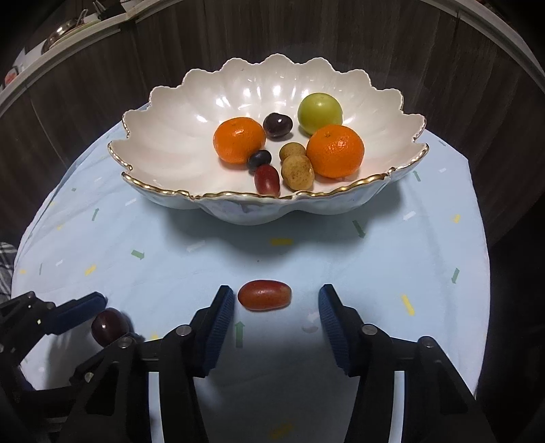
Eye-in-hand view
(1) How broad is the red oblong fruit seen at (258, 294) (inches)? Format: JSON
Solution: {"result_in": 0.7}
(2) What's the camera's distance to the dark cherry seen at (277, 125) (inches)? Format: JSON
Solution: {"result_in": 7.3}
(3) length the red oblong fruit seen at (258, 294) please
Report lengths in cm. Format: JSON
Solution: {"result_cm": 3.1}
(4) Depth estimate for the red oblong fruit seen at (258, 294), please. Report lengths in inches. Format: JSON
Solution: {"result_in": 4.5}
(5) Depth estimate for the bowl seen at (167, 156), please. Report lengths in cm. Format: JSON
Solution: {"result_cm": 17.3}
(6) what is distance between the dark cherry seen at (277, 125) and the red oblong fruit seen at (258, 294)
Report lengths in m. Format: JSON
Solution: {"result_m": 0.159}
